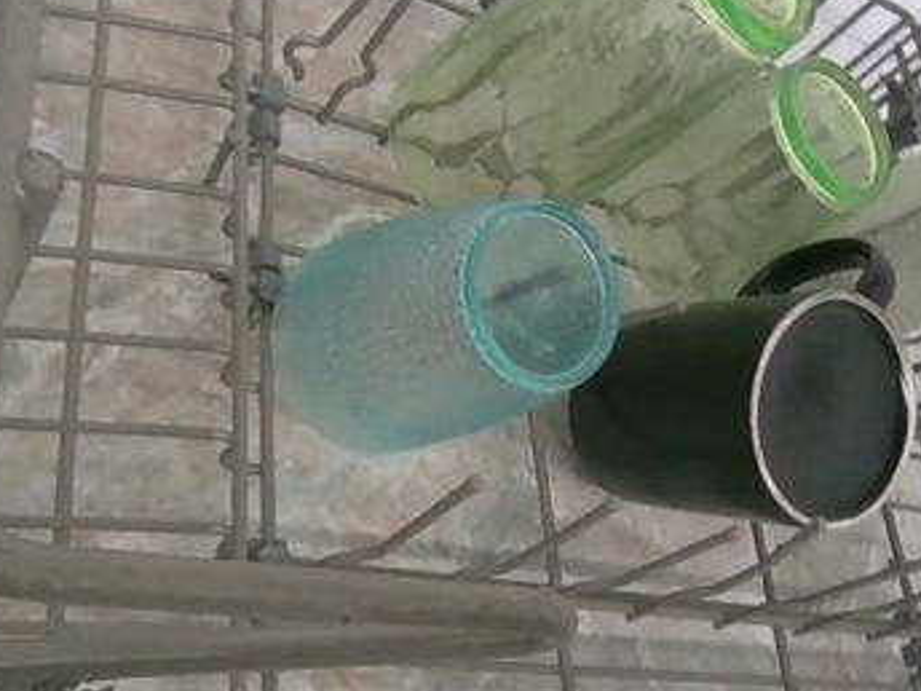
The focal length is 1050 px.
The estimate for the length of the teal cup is 11.4 cm.
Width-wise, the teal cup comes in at 6.6 cm.
